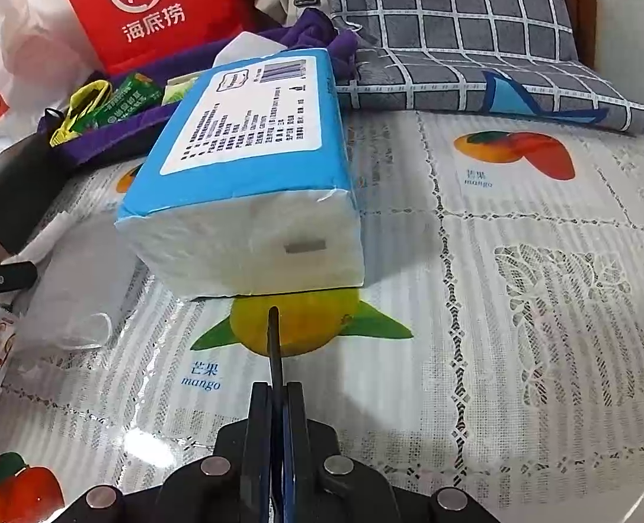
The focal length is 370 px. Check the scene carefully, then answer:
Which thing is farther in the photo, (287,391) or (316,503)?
(287,391)

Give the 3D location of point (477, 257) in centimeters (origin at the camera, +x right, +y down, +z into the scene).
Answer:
(7.0, -0.3, 15.4)

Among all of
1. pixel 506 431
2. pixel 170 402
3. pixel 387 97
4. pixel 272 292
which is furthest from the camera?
pixel 387 97

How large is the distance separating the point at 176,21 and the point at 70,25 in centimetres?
27.3

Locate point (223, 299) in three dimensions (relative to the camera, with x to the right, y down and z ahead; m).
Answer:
(-0.044, 0.017, 0.158)

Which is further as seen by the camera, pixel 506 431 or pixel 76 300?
pixel 76 300

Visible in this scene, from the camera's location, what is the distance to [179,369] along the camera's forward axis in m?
0.14

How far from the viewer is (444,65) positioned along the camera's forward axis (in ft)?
0.81

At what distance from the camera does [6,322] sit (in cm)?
17.1

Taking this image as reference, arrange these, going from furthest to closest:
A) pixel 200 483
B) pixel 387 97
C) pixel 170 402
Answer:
pixel 387 97
pixel 170 402
pixel 200 483

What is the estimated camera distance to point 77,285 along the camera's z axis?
18.3 cm

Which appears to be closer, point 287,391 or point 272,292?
point 287,391

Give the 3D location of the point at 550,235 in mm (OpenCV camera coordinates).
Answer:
(115, -16, 157)

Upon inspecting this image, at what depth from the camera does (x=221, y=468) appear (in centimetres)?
6.9

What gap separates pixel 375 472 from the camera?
0.07 m

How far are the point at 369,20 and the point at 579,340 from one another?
1.087ft

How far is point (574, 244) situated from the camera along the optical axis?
0.498 feet

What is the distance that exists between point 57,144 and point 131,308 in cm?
22.7

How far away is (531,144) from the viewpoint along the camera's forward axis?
0.21 m

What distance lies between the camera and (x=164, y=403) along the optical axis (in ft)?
0.41

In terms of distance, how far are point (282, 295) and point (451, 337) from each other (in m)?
0.07

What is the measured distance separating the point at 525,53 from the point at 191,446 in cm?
43.6

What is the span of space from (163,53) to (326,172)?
440mm
